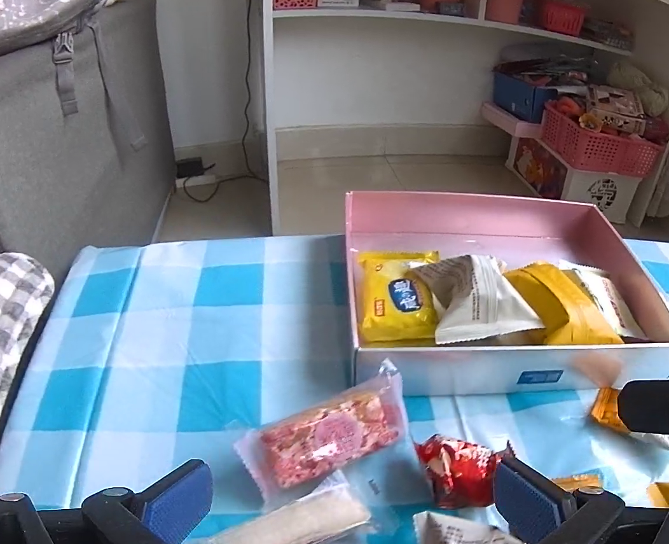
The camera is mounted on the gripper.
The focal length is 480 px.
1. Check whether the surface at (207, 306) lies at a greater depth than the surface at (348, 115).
Nope
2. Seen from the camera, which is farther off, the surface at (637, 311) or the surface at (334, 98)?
The surface at (334, 98)
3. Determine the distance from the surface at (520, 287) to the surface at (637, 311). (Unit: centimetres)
About 11.6cm
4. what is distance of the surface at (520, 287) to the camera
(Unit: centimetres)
About 34.2cm
